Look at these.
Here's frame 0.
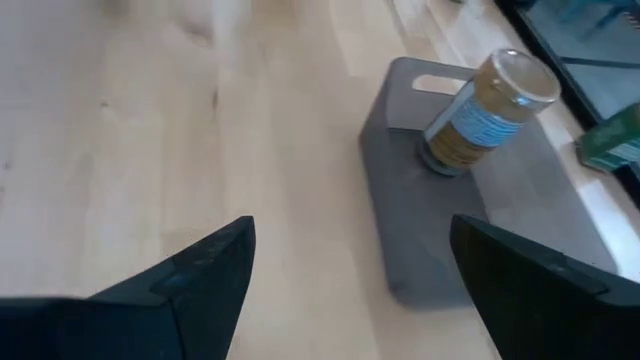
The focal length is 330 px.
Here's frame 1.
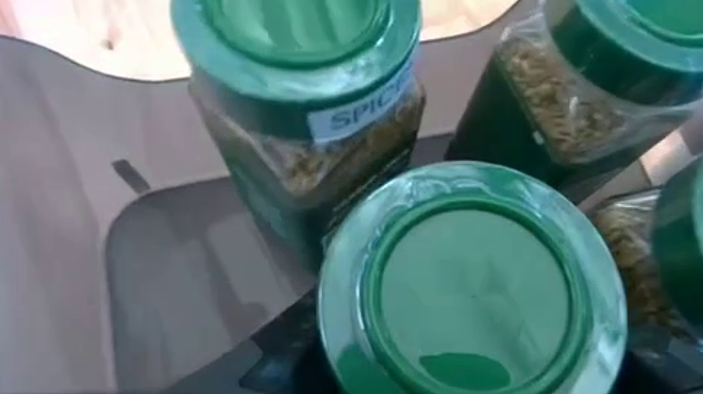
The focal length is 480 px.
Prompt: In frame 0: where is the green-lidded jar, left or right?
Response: Right.

